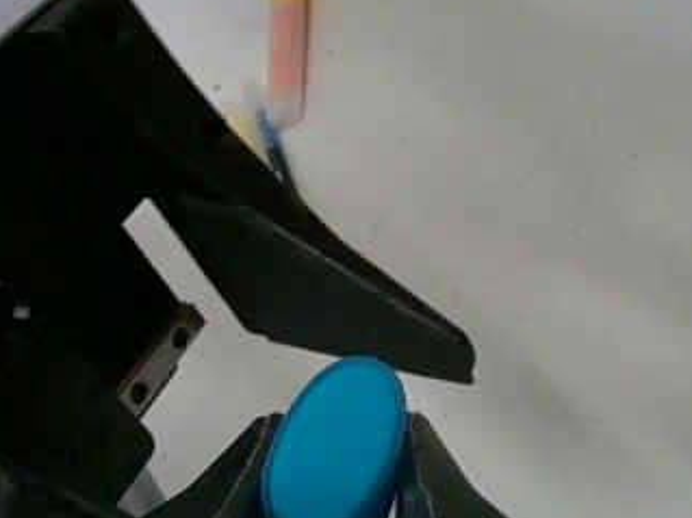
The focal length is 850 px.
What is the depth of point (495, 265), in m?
0.380
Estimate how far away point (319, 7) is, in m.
0.513
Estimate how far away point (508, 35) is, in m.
0.407
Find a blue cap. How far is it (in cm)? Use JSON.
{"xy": [335, 462], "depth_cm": 10.3}
